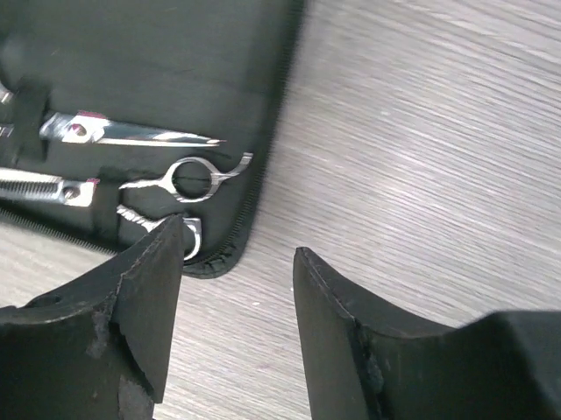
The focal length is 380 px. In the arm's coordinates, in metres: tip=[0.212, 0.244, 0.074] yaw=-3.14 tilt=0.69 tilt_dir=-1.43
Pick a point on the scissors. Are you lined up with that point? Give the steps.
Scissors: pixel (217, 177)
Where the gripper would land if lowered vertically: (250, 218)
Error right in the picture ≈ -0.018 m
Error up in the picture ≈ 0.023 m
Picture right, in the arm's axes = (cos(yaw), sin(yaw)) = (cos(-3.14), sin(-3.14)) = (-1.000, -0.002)
Picture up, in the arm's axes = (-sin(yaw), cos(yaw)) = (0.002, -1.000)
Move = error right × picture right + error up × picture up = -0.018 × (-1.000, -0.002) + 0.023 × (0.002, -1.000) = (0.018, -0.023) m
Target = tip + move = (0.212, 0.244) + (0.018, -0.023) = (0.230, 0.221) m
Distance to move = √(0.018² + (-0.023)²) = 0.029 m
Lined up (within 0.02 m)? 0.029 ≥ 0.02, so no
